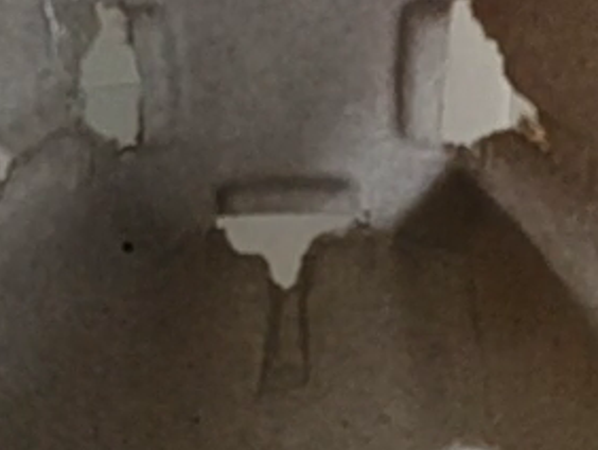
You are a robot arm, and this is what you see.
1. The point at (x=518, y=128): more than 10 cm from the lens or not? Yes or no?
No
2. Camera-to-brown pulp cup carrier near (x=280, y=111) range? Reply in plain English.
About 9.5 cm from the camera.
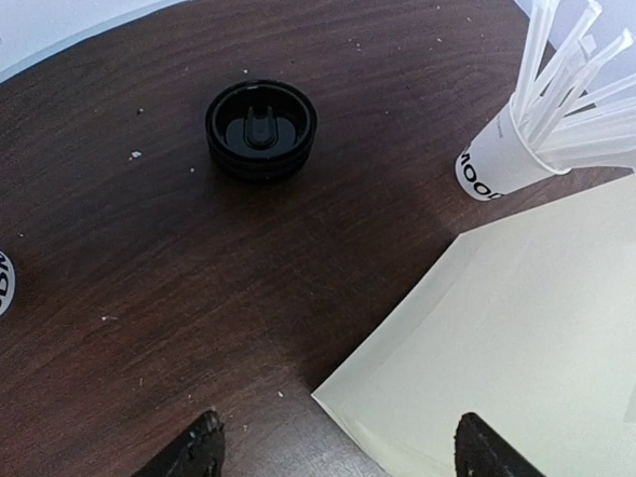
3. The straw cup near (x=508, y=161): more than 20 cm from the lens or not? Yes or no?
Yes
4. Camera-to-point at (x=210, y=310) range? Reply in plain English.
About 27.3 cm from the camera.
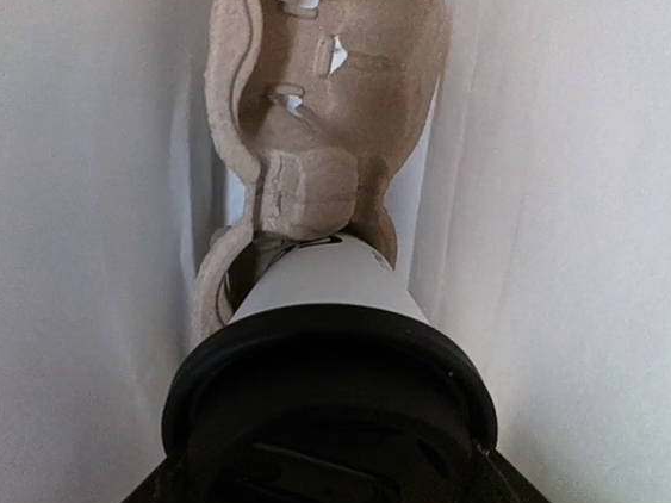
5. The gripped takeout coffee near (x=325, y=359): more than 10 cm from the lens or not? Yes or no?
No
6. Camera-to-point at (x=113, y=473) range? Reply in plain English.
About 22.5 cm from the camera.
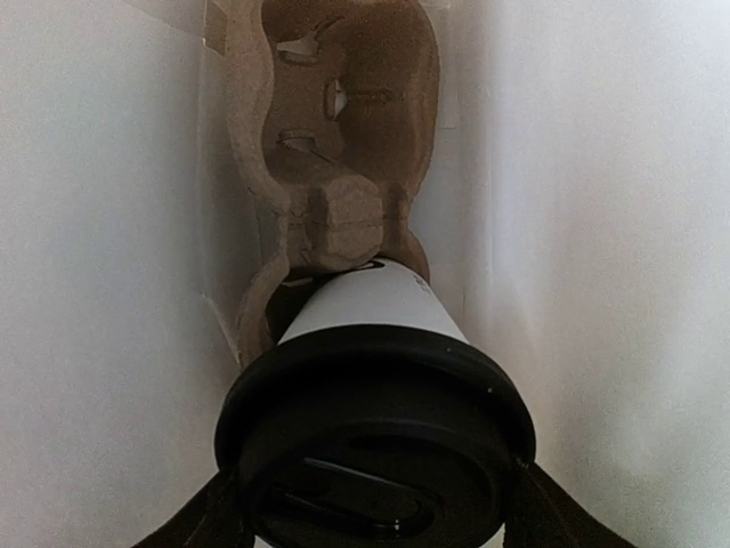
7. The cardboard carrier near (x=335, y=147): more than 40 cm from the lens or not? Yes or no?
No
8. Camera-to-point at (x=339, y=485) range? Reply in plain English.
About 7.3 cm from the camera.
